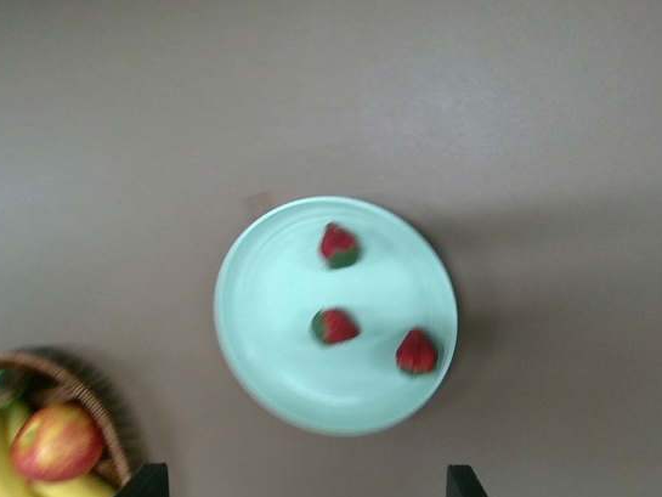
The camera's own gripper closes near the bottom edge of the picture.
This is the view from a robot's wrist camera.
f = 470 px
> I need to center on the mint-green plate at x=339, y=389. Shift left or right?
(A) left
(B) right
(B)
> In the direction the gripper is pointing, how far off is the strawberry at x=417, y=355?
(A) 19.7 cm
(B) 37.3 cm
(A)
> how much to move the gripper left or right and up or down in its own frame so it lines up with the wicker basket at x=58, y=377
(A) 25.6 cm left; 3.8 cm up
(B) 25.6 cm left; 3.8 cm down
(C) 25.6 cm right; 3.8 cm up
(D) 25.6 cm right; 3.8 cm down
(B)
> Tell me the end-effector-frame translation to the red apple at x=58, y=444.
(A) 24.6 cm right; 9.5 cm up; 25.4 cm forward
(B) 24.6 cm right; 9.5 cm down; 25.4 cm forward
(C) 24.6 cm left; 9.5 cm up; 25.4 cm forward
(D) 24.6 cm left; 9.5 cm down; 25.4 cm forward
(D)
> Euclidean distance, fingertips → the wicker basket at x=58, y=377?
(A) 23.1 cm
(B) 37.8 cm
(B)
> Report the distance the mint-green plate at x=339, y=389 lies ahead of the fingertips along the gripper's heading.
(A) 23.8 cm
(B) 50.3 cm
(A)
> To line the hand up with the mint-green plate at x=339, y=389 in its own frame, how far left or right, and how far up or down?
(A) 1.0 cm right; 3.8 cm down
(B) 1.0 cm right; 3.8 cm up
(A)
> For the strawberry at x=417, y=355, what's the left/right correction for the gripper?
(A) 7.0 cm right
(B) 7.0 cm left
(A)
